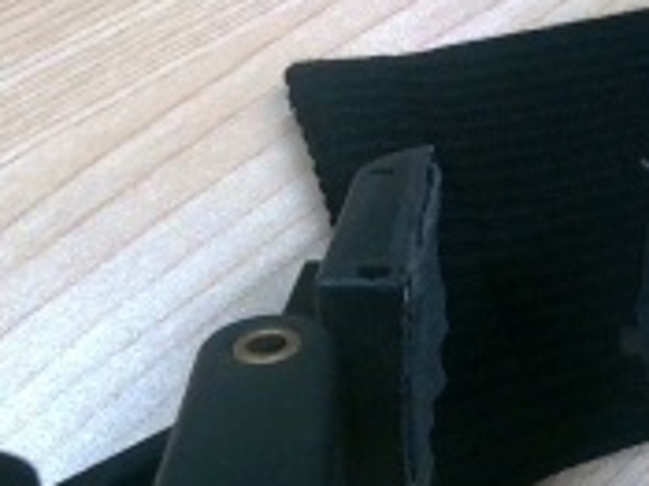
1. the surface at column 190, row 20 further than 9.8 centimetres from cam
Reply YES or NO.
YES
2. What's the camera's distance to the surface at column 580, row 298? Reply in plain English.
Along the camera's viewing axis, the surface at column 580, row 298 is 10.7 centimetres out.
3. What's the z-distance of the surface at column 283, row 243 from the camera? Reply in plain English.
The depth of the surface at column 283, row 243 is 13.2 centimetres.
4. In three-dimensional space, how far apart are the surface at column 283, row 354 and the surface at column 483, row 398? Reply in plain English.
A straight line from the surface at column 283, row 354 to the surface at column 483, row 398 would be 4.5 centimetres long.
